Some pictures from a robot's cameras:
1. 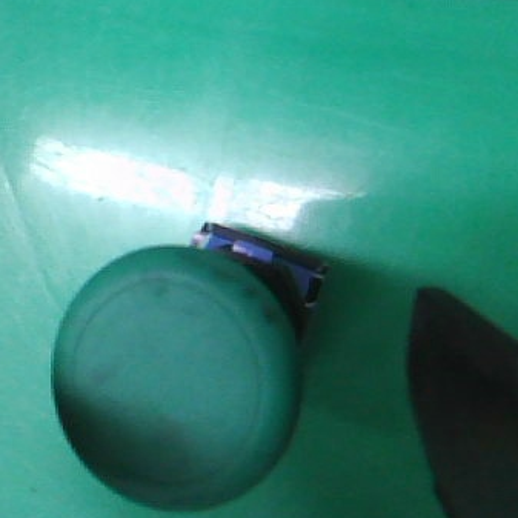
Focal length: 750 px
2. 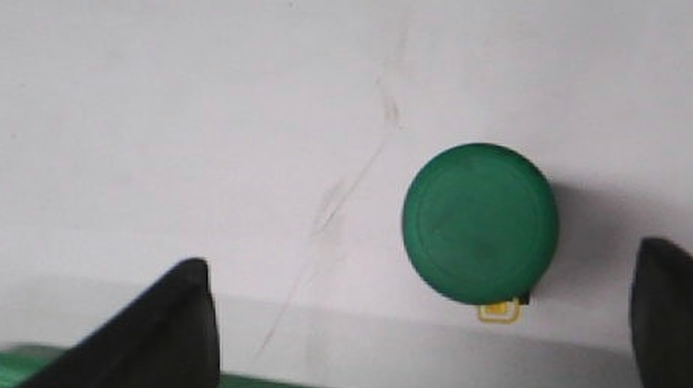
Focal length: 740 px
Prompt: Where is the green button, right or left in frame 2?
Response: right

